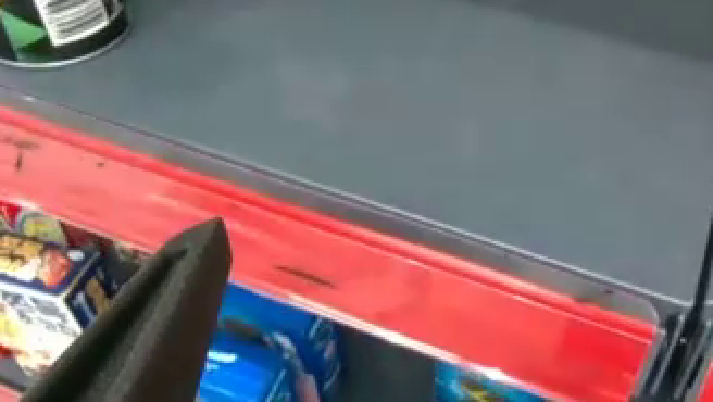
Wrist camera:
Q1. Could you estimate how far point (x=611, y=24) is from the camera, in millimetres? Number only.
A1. 320

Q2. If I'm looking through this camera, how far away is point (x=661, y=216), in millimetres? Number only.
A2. 237

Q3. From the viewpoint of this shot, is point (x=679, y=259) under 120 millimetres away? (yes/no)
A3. No

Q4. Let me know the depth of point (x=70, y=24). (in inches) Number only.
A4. 12.5

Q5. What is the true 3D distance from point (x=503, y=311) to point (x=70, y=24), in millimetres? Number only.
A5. 214

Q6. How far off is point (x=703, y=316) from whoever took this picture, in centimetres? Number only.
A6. 20.9

